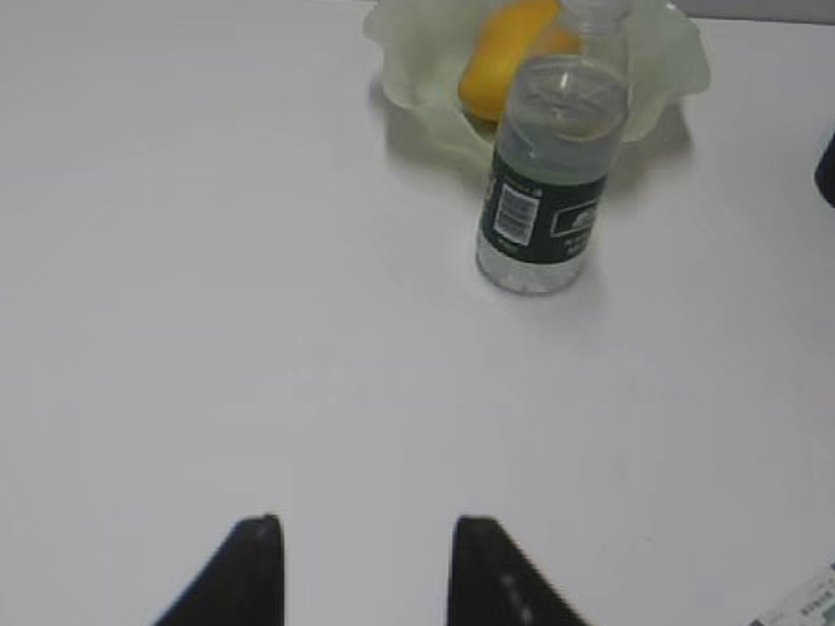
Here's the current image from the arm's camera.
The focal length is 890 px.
Seen from the wrist camera, the bottle is offset from the fingertips by 0.09 m right.
Only counting the approach direction, the bottle is forward of the fingertip plane by 0.32 m.
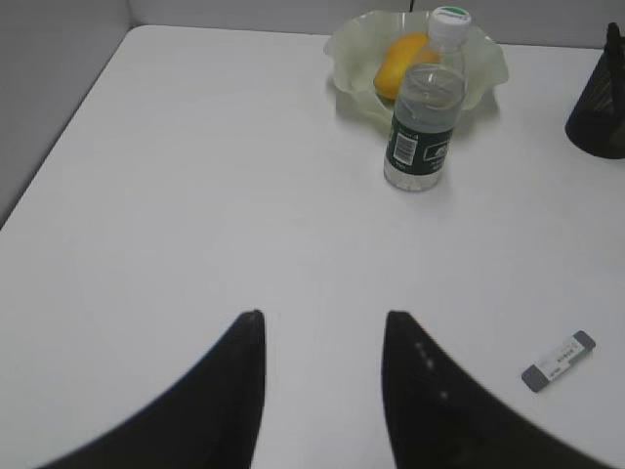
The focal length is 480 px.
Seen from the wrist camera, the bottle is offset from the fingertips by 0.09 m right.
Only counting the approach direction, the bottle is forward of the fingertip plane by 0.32 m.
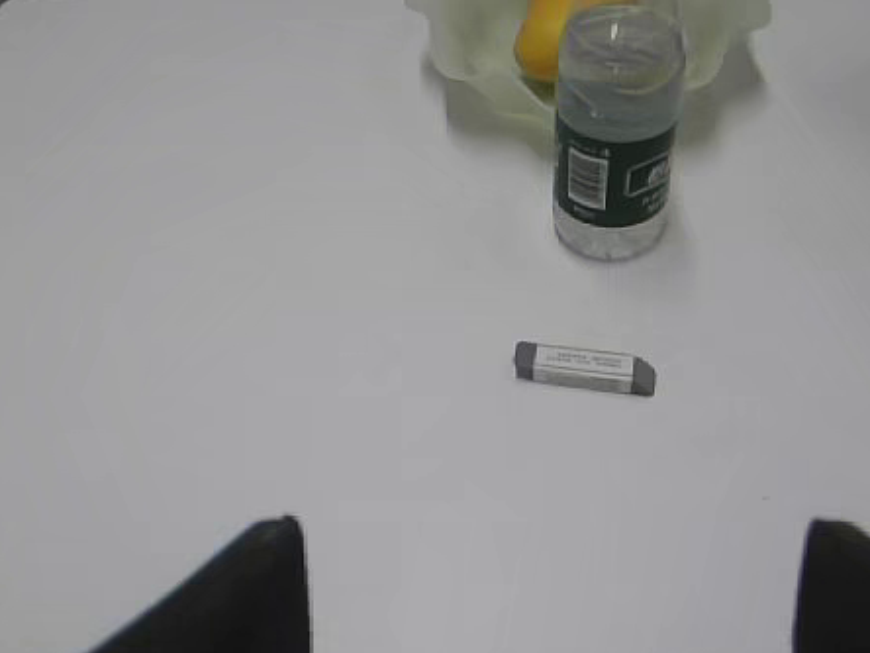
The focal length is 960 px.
Seen from the wrist camera, the bottle is offset from the fingertips by 0.03 m right.
Only counting the approach direction, the bottle is forward of the fingertip plane by 0.33 m.
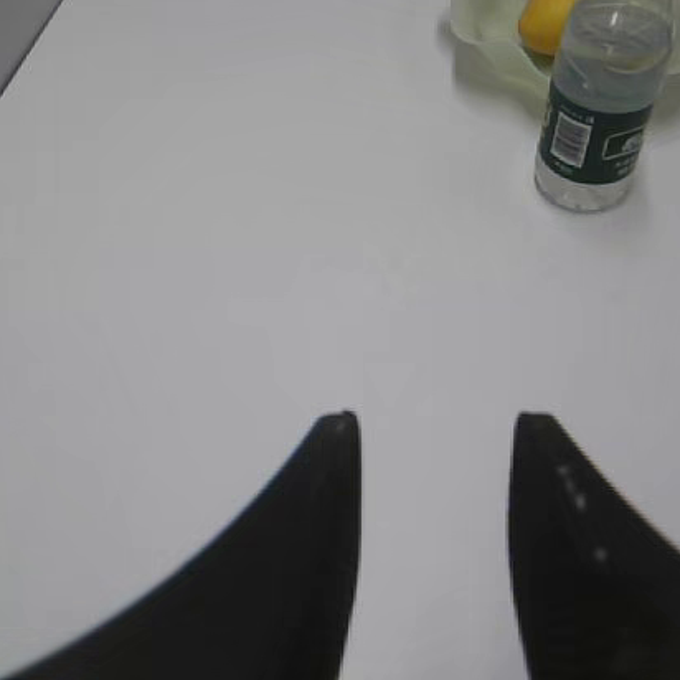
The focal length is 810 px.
Seen from the wrist camera, the bottle is offset from the fingertips by 0.10 m right.
Only counting the approach direction, the bottle is forward of the fingertip plane by 0.32 m.
